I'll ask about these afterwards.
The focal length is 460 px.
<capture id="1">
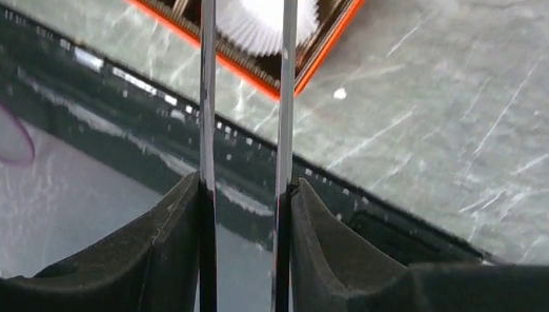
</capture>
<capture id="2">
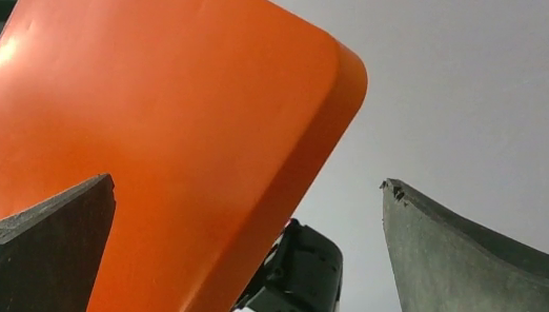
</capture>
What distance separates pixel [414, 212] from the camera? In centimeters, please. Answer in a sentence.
Pixel [414, 212] appears at a camera distance of 12 cm.
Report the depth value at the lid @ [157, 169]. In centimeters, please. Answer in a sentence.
In this image, the depth of the lid @ [157, 169] is roughly 18 cm.
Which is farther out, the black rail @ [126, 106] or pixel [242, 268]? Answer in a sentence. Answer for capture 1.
Looking at the black rail @ [126, 106] and pixel [242, 268], the one further back is pixel [242, 268].
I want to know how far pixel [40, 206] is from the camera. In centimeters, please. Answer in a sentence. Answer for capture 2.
The estimated depth of pixel [40, 206] from the camera is 11 cm.
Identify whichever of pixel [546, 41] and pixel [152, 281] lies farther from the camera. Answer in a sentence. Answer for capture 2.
Between pixel [546, 41] and pixel [152, 281], the object deeper in the scene is pixel [546, 41].
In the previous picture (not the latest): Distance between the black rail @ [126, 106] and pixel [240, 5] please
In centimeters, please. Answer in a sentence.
The Euclidean distance from the black rail @ [126, 106] to pixel [240, 5] measures 17 cm.
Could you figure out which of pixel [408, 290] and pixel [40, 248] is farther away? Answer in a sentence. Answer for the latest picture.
Ranking pixel [408, 290] and pixel [40, 248] by depth, the farther comes out as pixel [408, 290].
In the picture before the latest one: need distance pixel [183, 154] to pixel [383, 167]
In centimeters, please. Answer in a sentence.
The segment joining pixel [183, 154] and pixel [383, 167] has a length of 19 cm.
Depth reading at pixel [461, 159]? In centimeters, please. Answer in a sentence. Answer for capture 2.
The distance between the lens and pixel [461, 159] is 67 cm.
